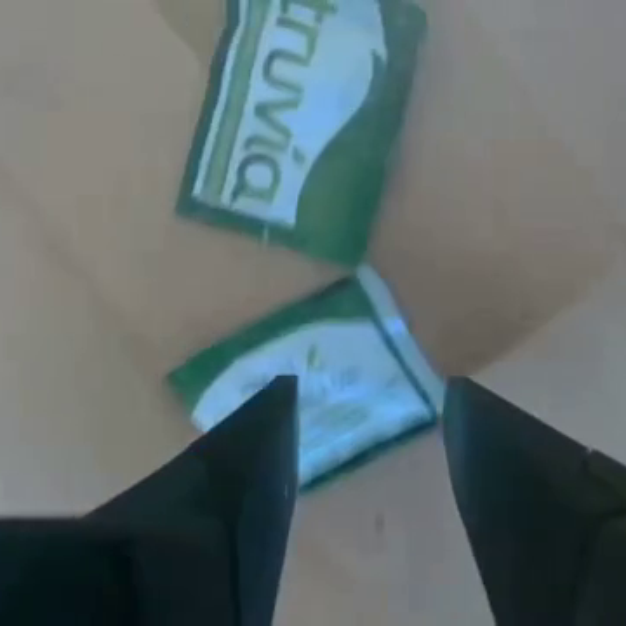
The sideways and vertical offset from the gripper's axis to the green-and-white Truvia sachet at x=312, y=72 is 0.013 metres to the left and 0.061 metres up.
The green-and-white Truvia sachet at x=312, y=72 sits 0.113 metres from the camera.
